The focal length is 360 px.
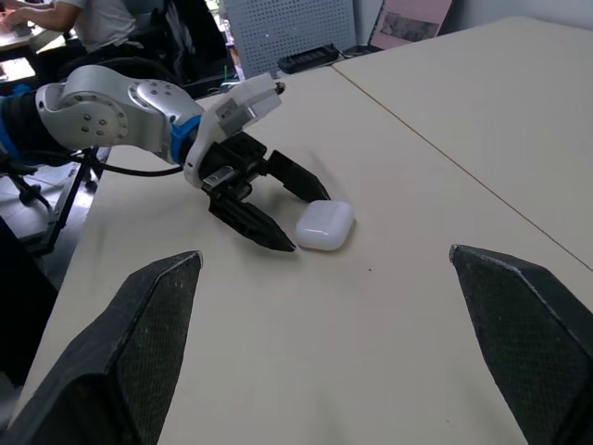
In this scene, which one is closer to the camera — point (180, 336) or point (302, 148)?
point (180, 336)

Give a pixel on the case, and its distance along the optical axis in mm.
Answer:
[324, 225], 296 mm

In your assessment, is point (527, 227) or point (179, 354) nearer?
point (179, 354)

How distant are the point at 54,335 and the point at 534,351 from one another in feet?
1.06

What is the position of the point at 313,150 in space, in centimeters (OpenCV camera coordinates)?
(1.8, -8.6, 41.9)

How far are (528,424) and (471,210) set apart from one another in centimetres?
24.9

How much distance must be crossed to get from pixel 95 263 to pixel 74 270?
0.02 metres

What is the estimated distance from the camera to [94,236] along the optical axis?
0.36 m

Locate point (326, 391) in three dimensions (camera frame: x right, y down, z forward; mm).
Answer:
(16, 93, 202)

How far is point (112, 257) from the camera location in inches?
13.10

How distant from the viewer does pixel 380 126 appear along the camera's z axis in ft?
1.44

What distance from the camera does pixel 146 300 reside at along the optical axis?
0.07 meters

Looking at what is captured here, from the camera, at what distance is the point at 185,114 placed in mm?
312

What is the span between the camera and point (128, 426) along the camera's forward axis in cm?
6.1

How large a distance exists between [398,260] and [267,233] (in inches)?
4.02

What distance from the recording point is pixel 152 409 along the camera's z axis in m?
0.07

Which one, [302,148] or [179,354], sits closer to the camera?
[179,354]

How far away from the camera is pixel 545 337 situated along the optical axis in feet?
0.22

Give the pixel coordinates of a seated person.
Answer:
(84, 19)
